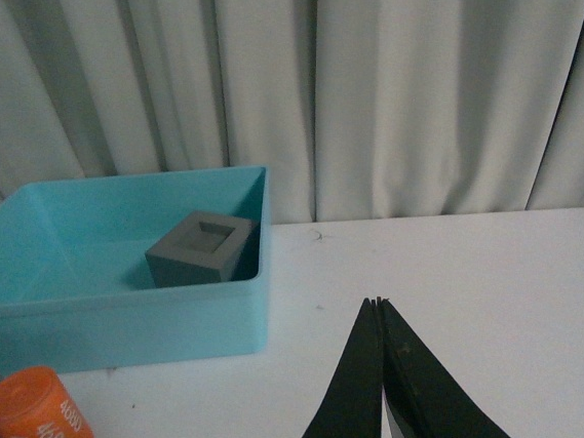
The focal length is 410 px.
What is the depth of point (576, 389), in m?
0.37
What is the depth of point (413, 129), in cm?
54.4
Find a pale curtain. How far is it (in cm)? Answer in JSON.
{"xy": [409, 79], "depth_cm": 50.5}
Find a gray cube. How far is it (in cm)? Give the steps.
Location: (199, 251)
Edge pixels: (146, 252), (247, 243)
Apparent size = sqrt((247 - 146)**2 + (252 - 243)**2) = 101 px
Actual size ~ 10.4 cm
Distance from the camera = focal length * actual size / apparent size = 410 * 10.4 / 101 = 42.2 cm
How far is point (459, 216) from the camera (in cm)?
62.2
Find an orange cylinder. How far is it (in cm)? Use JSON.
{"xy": [39, 415], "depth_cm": 28.2}
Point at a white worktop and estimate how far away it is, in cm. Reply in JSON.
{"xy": [492, 273], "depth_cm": 51.1}
